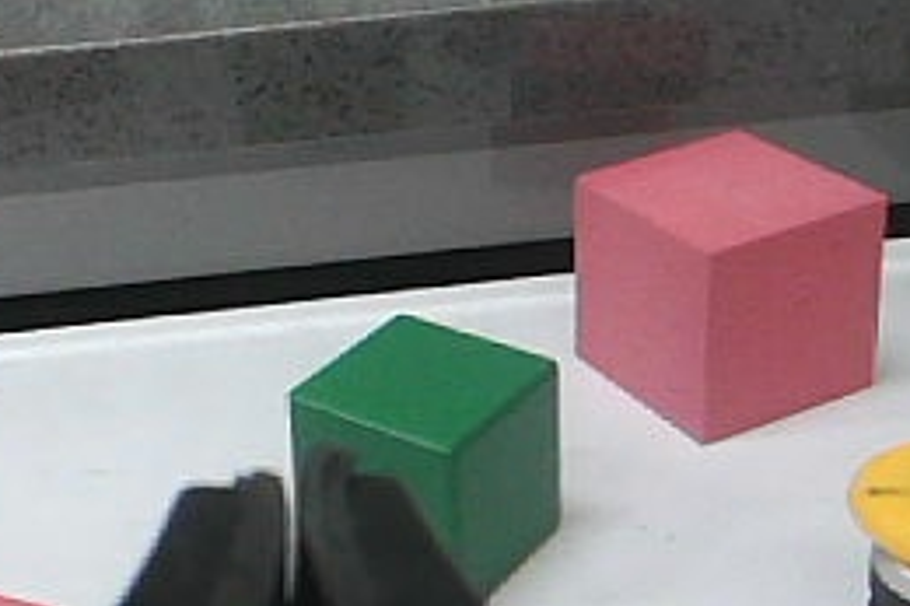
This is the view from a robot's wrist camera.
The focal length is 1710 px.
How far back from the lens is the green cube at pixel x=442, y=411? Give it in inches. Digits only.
15.9
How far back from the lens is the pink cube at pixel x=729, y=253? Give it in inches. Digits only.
17.6
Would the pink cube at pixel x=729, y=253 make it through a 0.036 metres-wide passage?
no
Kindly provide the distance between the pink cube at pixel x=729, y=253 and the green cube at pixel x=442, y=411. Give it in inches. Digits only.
3.8
